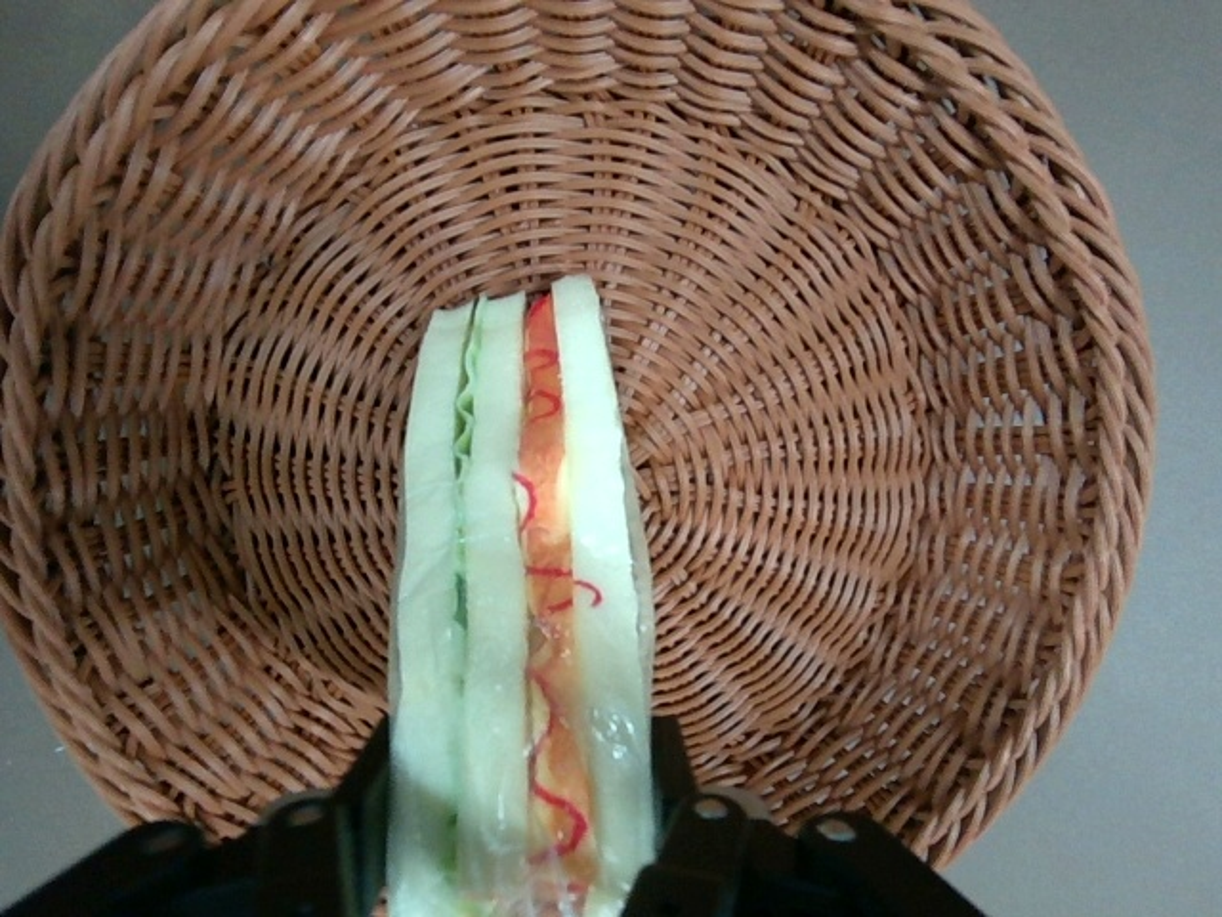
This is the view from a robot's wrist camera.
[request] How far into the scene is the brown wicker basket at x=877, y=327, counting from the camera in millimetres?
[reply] roughly 220mm
